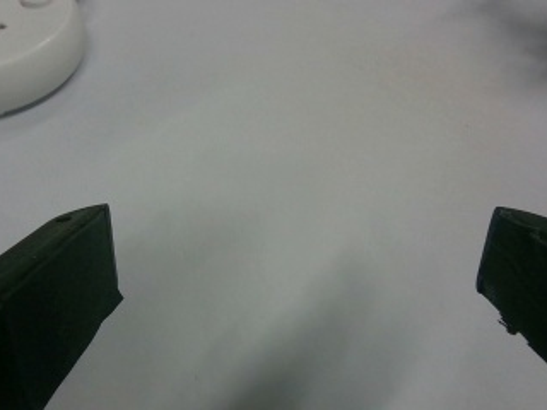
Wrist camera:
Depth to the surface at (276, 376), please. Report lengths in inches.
Roughly 5.5 in
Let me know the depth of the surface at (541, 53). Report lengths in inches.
Roughly 12.6 in
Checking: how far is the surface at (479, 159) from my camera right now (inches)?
Roughly 9.1 in
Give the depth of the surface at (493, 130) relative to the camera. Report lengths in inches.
Roughly 9.8 in
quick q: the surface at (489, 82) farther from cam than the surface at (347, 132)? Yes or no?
Yes
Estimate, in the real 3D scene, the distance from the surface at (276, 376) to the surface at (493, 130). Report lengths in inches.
Roughly 8.4 in
